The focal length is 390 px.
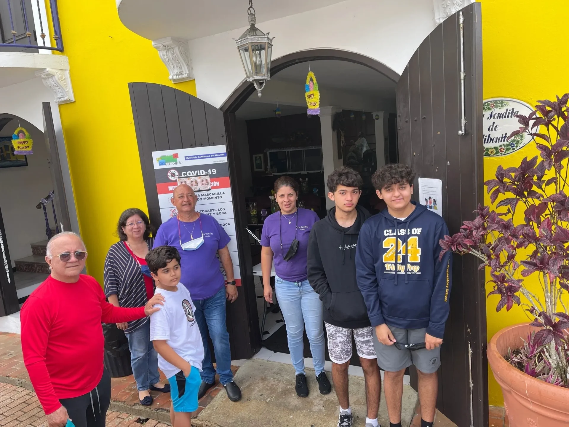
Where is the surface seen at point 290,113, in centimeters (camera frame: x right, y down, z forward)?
(15, -239, 924)

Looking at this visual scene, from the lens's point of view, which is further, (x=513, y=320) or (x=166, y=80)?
(x=166, y=80)

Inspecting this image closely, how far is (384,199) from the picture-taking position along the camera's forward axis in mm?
2270

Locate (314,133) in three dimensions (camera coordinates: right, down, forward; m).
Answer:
(0.73, -1.93, 9.33)

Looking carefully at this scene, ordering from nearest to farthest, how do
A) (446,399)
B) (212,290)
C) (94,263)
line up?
(446,399) < (212,290) < (94,263)

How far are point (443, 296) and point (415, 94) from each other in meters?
1.31

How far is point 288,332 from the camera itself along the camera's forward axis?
10.1 ft

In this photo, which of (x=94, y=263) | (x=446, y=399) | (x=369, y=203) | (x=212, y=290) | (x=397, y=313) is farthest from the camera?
(x=369, y=203)

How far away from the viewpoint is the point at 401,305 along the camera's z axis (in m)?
2.24

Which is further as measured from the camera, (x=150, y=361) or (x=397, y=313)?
(x=150, y=361)

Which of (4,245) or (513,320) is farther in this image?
(4,245)

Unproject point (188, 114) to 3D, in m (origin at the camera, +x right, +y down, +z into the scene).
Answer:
(-0.86, -0.89, 3.46)

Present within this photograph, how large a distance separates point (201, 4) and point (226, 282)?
2.25 m

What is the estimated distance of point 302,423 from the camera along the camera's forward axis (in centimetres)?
281

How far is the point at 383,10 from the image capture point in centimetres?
274

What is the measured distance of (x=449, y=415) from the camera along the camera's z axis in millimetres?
2674

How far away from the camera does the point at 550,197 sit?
168cm

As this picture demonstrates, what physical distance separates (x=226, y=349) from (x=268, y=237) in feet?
3.38

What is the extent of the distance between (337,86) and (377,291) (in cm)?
512

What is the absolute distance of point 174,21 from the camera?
3062 millimetres

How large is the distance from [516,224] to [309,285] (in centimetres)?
147

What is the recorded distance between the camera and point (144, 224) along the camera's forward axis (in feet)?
10.5

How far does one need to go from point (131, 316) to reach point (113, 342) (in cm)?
108
